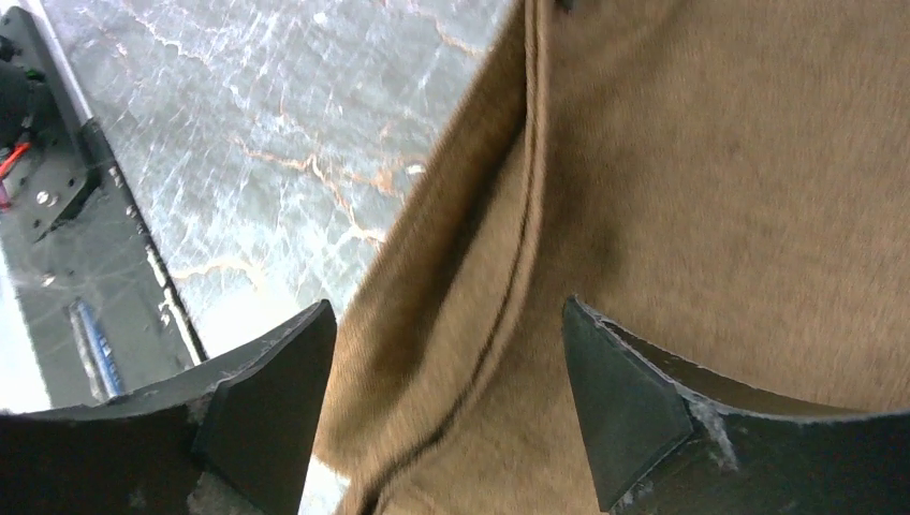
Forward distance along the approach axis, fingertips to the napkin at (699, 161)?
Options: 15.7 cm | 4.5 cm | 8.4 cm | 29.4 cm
4.5 cm

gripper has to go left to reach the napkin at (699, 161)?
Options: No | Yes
No

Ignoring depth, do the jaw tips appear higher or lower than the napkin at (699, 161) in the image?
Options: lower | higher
lower

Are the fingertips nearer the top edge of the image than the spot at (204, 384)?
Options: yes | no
yes

